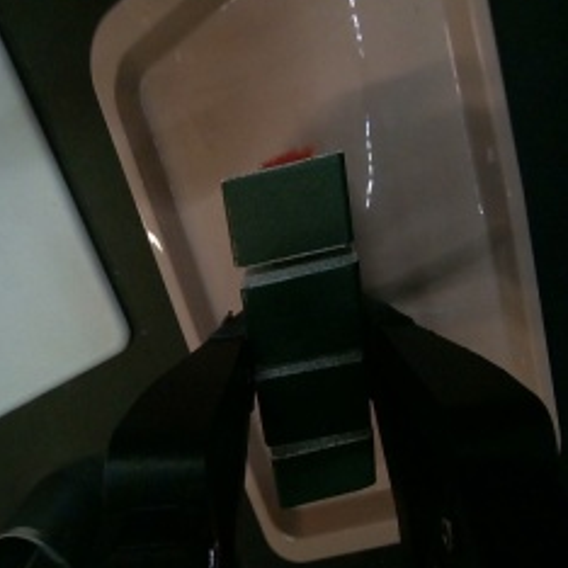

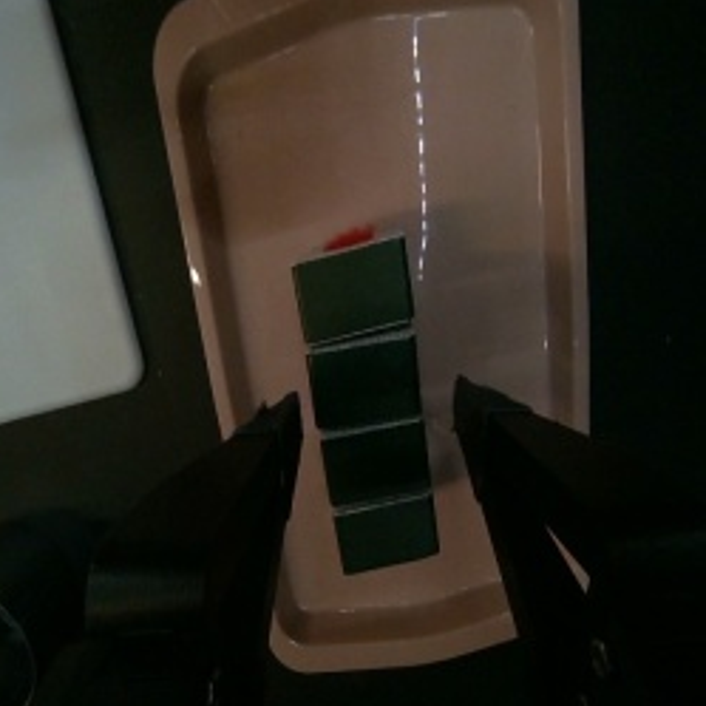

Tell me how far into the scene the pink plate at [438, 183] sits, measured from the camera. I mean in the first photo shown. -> 6.5 inches.
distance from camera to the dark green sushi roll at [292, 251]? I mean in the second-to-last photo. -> 4.5 inches.
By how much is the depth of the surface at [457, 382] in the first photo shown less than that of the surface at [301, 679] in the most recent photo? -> 5.5 inches.
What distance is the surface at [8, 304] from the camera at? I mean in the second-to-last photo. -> 7.6 inches.
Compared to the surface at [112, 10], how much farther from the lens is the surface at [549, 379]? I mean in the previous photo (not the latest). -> 0.9 inches.
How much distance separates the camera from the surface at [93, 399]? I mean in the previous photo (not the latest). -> 8.1 inches.
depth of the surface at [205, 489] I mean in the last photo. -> 3.5 inches.
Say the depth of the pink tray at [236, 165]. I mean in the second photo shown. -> 6.9 inches.
